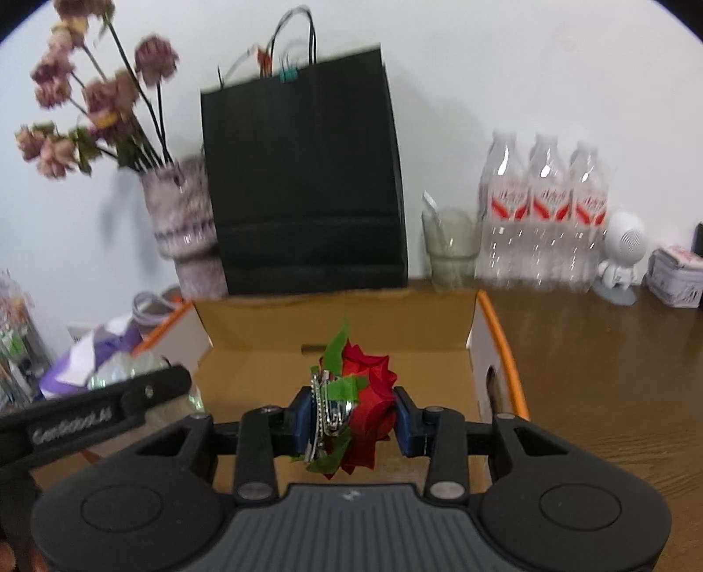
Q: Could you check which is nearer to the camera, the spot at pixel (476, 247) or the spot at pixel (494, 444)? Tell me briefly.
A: The spot at pixel (494, 444), it seems.
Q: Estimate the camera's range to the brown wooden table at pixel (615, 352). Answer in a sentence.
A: It's about 11.4 in away.
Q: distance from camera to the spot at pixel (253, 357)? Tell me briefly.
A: Close to 14.5 in.
